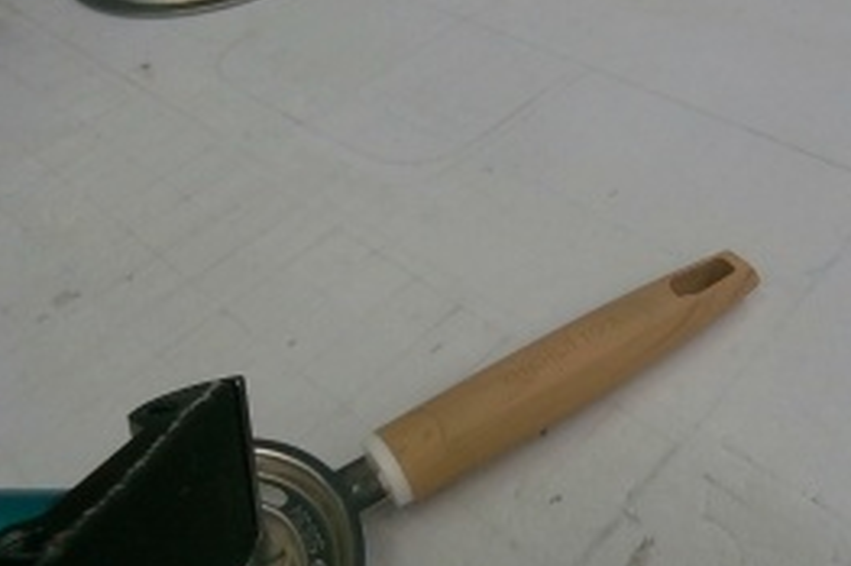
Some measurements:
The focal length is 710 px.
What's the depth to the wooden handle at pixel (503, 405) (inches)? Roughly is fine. about 7 inches
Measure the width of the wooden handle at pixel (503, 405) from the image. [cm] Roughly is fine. about 2 centimetres
